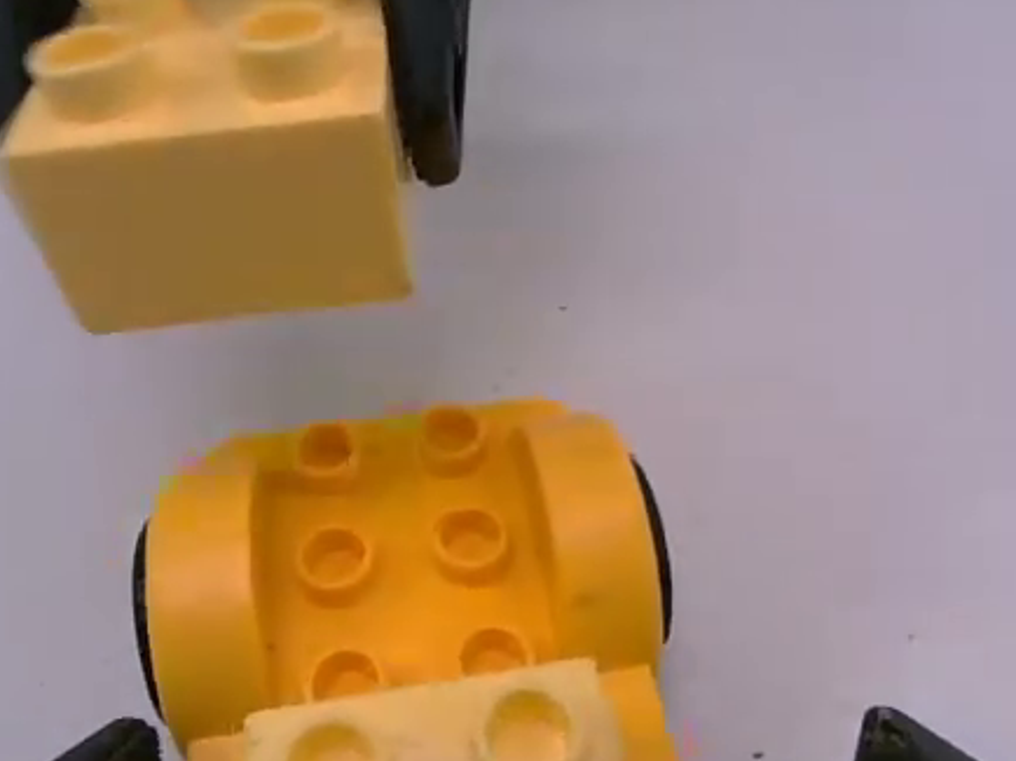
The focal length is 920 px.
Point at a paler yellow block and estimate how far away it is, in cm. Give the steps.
Location: (202, 151)
Endpoints: (0, 159), (393, 113)
Size in the image = √((393 - 0)² + (159 - 113)²) = 396 px
True size ≈ 3.1 cm
Distance = focal length × true size / size in the image = 920 × 3.1 / 396 = 7.2 cm
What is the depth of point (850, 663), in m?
0.128
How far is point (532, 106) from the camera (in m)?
0.215
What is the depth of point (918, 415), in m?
0.156
